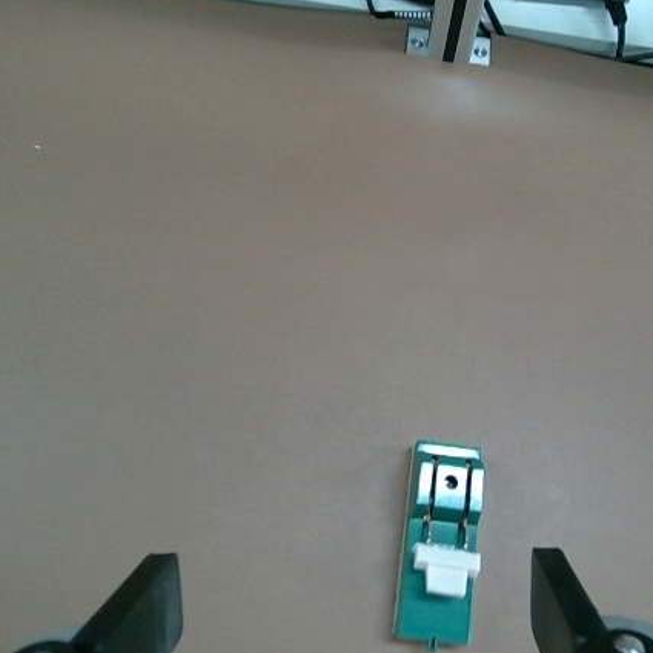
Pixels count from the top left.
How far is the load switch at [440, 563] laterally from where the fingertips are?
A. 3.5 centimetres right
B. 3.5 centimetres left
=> A.
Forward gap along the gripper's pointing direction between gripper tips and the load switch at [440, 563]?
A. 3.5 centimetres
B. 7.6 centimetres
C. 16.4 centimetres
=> C.
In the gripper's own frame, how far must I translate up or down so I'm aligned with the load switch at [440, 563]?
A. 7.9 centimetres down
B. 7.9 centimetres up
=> A.
